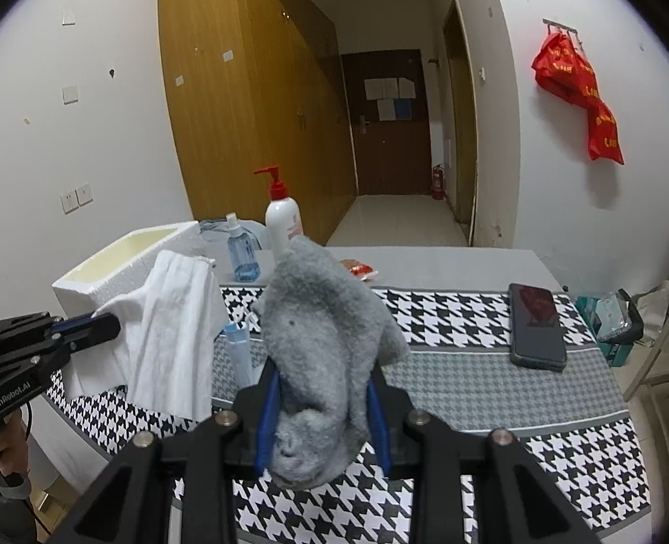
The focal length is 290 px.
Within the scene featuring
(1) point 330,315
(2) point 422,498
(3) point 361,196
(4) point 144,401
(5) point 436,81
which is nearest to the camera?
(2) point 422,498

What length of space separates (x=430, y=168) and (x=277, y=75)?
262.5cm

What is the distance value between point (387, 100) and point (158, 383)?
3.936 metres

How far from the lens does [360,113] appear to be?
3388 mm

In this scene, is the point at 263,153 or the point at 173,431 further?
the point at 263,153

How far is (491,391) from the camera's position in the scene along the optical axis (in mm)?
244

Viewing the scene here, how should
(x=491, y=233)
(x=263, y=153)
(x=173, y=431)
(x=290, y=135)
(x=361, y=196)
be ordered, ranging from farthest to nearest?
(x=361, y=196) > (x=290, y=135) > (x=491, y=233) > (x=263, y=153) > (x=173, y=431)

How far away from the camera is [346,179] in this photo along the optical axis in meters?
3.302

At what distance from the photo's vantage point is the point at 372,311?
0.108m

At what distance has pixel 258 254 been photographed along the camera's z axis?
2.031ft

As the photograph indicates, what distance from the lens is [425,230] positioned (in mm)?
2613

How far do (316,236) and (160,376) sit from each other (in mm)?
2165

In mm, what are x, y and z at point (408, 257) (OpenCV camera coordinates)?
(138, -28, 521)

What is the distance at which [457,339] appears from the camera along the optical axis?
0.319m

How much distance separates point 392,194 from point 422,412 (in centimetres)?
403.0

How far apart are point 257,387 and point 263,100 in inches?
66.24

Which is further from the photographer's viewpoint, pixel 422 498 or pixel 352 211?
pixel 352 211

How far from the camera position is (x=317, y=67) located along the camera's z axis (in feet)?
7.229

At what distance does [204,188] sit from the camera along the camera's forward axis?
1576 mm

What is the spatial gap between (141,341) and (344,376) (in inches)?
5.48

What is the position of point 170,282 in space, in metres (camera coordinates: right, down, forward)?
(-0.113, 0.006, 0.173)

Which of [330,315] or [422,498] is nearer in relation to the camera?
[422,498]

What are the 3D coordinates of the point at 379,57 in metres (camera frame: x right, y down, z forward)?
(0.614, -2.823, 2.918)
